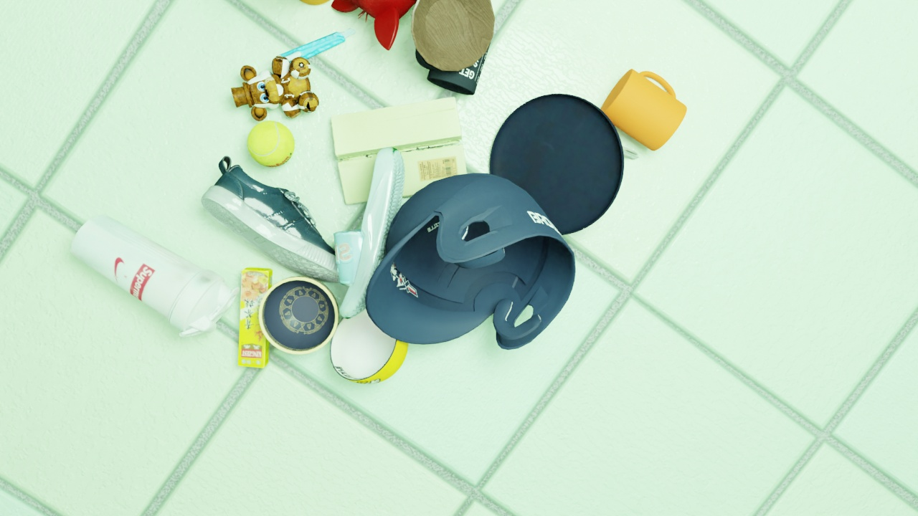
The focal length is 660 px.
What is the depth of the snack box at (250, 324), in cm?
98.0
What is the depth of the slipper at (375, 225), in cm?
92.1
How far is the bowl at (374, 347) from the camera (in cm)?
96.4
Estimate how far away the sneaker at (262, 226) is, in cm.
94.2
